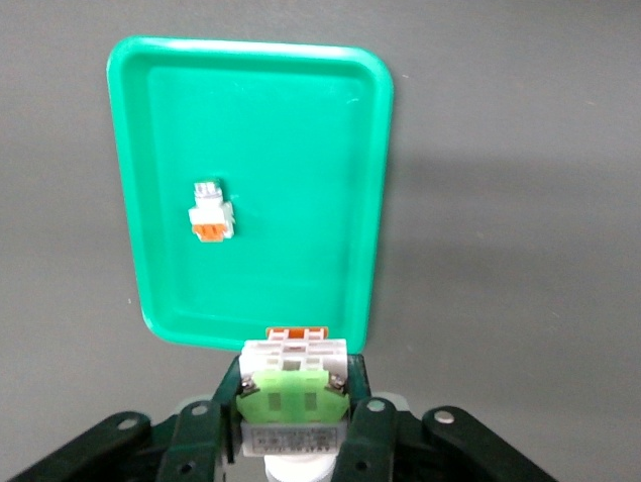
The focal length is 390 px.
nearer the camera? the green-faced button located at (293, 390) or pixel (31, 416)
Checking the green-faced button located at (293, 390) against pixel (31, 416), the one with less depth is the green-faced button located at (293, 390).
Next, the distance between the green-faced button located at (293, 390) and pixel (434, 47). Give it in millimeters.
The distance of the green-faced button located at (293, 390) from pixel (434, 47) is about 331 mm.
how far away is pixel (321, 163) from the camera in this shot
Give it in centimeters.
Pixel (321, 163) sits 39.8 cm from the camera.
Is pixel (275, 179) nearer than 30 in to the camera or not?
yes
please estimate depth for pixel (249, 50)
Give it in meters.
Pixel (249, 50) is at a depth of 0.345 m.
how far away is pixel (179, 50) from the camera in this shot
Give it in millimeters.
Measured from the camera, pixel (179, 50) is 353 mm away.
